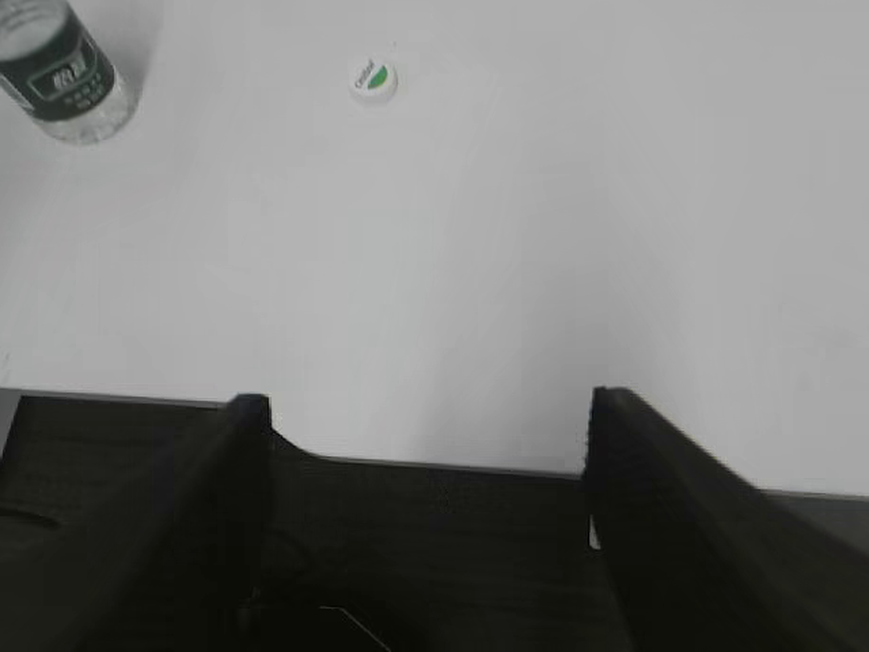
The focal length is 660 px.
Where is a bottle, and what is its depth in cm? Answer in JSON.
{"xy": [61, 76], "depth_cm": 38.2}
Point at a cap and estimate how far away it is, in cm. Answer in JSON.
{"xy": [374, 79], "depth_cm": 42.8}
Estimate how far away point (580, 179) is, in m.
0.40
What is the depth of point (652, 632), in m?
0.09
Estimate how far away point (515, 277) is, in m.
0.38
